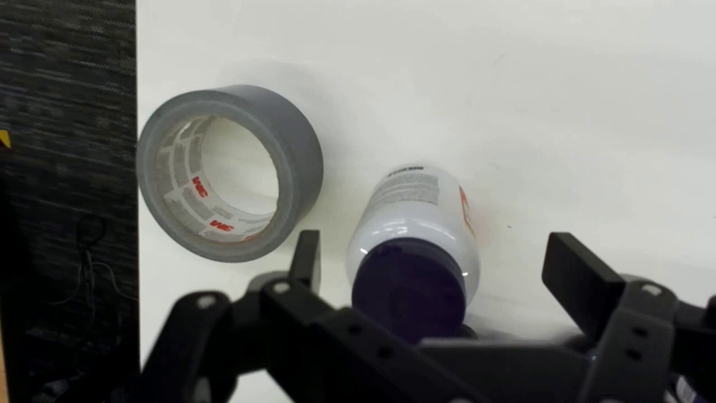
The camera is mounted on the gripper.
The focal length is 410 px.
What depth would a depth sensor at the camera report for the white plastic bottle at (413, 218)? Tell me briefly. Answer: About 17.8 centimetres from the camera.
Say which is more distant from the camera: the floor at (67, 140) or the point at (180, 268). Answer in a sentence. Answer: The floor at (67, 140) is the more distant one.
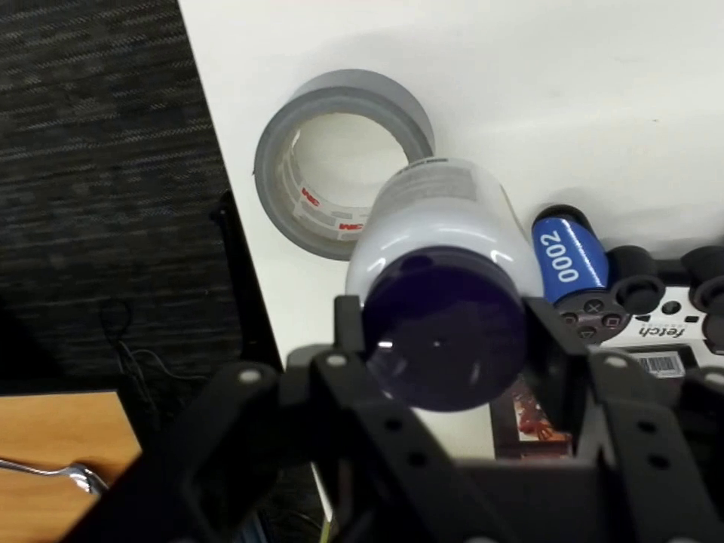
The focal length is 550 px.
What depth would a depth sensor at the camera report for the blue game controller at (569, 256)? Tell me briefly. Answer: About 32.5 centimetres from the camera.
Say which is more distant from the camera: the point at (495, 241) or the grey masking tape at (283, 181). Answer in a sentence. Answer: The grey masking tape at (283, 181) is the more distant one.
